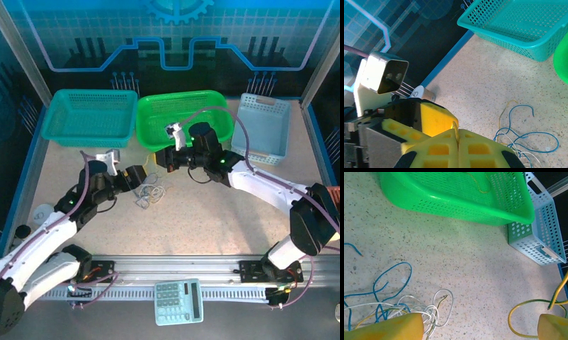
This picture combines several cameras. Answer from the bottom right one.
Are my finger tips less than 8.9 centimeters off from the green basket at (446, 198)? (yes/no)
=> no
